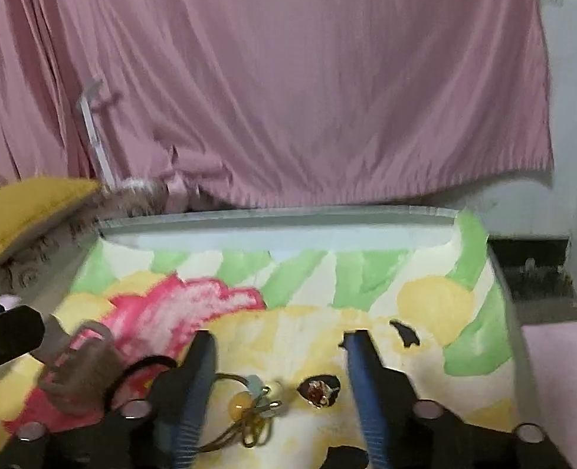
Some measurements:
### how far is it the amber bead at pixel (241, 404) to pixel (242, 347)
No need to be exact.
53 mm

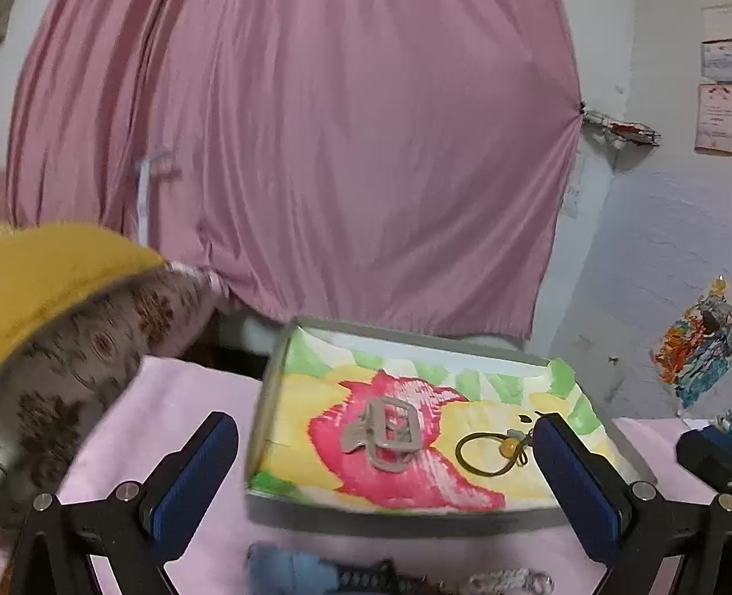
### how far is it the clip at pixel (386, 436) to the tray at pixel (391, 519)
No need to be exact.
71 mm

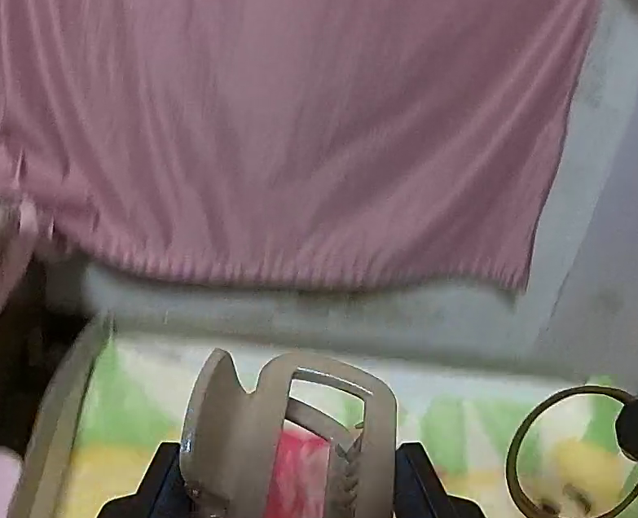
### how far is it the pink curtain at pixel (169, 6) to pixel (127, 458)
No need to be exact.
977 mm

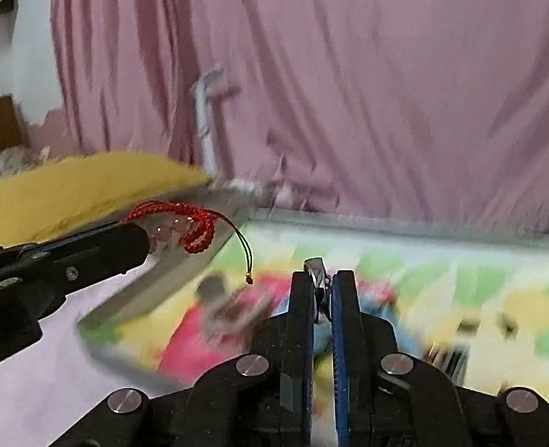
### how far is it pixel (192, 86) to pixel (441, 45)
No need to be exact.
895 mm

